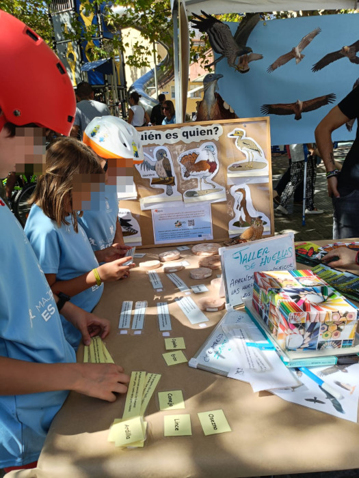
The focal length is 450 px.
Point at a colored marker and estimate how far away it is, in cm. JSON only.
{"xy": [321, 383], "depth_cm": 107.1}
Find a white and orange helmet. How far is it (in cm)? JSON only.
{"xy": [113, 138], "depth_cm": 165.2}
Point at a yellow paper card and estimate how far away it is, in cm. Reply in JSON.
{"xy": [135, 395], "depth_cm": 107.6}
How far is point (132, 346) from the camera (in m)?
1.227
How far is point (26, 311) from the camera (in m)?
1.050
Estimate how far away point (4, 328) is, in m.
1.029
